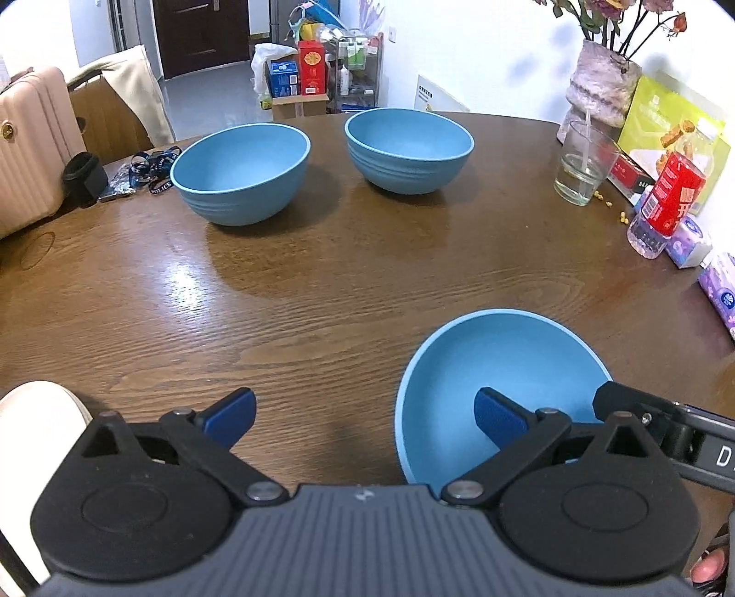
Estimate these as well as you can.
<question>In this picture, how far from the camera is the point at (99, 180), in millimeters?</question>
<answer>373 millimeters</answer>
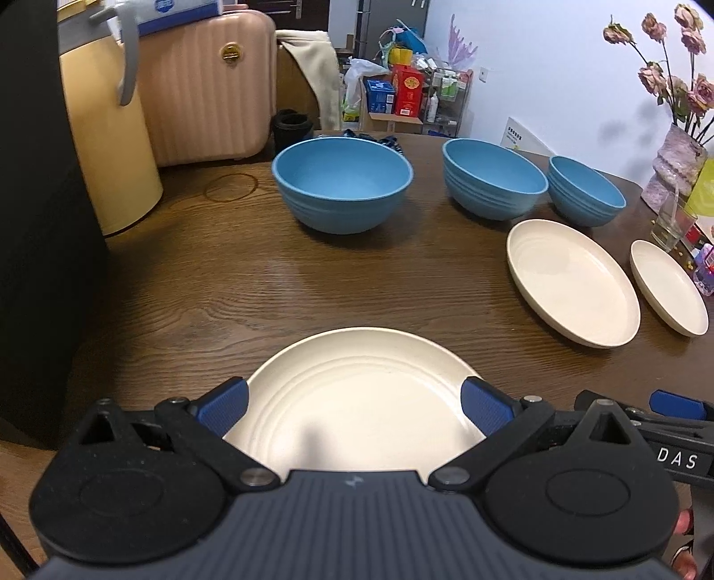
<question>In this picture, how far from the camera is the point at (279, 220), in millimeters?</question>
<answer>381 millimeters</answer>
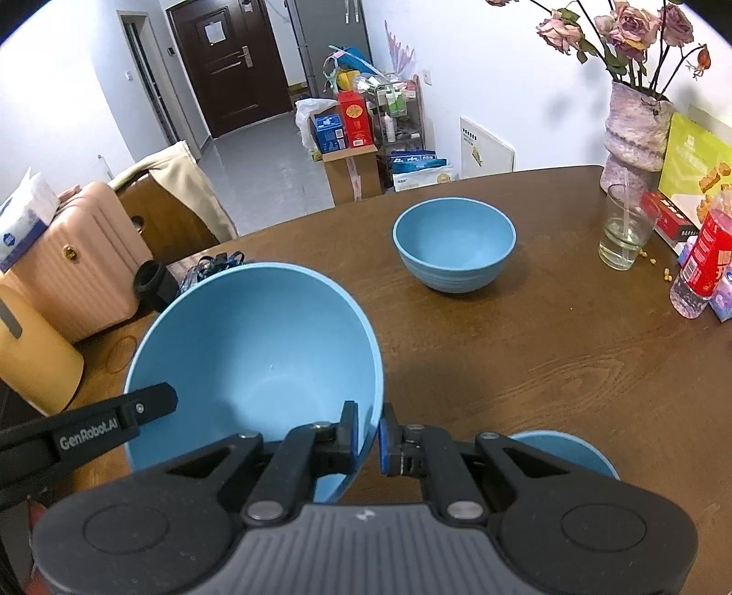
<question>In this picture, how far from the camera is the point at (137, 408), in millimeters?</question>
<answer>127 millimeters</answer>
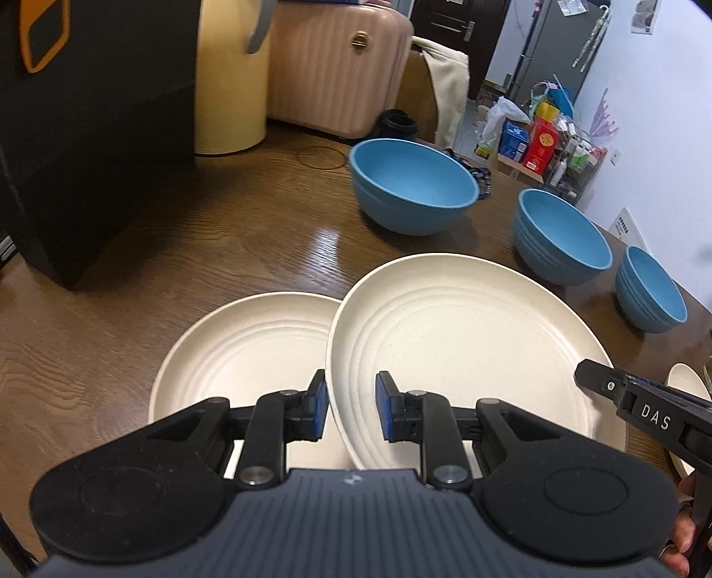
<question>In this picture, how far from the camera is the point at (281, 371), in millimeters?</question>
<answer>244 millimeters</answer>
